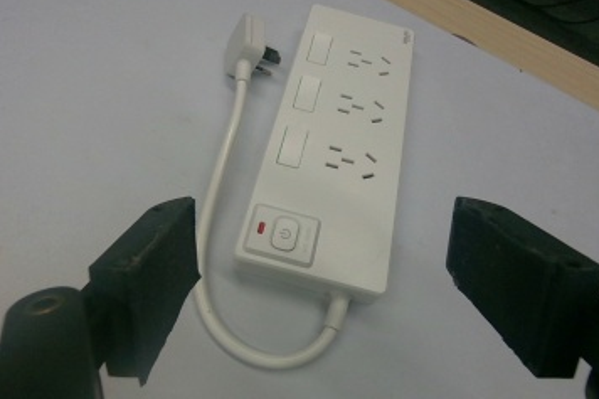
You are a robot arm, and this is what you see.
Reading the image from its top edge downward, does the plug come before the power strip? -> yes
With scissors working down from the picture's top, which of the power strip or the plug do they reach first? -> the plug
